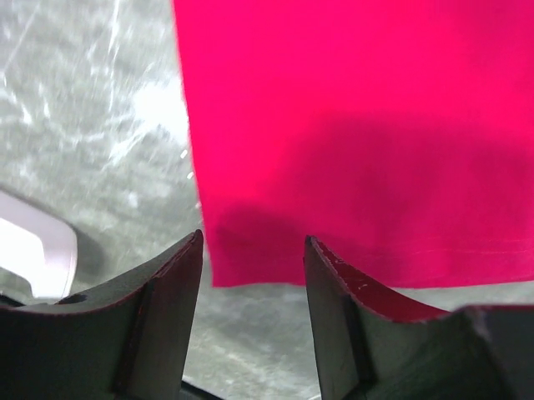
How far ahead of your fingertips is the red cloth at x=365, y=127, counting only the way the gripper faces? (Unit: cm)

3.3 centimeters.

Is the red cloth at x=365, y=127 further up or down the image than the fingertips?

Up.

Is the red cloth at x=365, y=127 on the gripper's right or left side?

Right.

